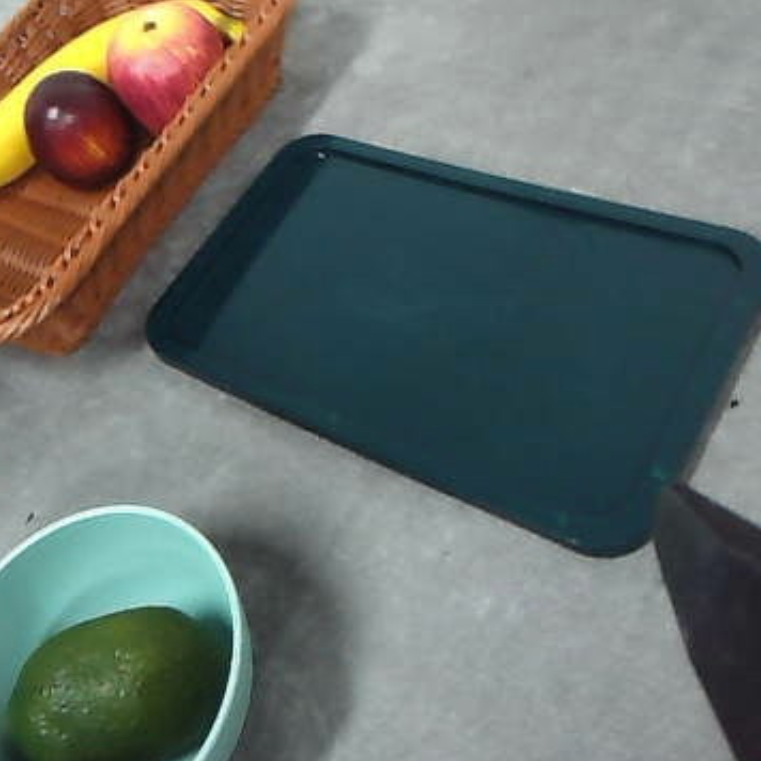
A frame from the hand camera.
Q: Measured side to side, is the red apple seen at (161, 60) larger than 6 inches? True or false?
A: False
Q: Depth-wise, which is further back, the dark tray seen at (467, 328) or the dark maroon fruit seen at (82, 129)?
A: That would be the dark maroon fruit.
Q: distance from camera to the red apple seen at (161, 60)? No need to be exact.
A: Maybe 21 inches.
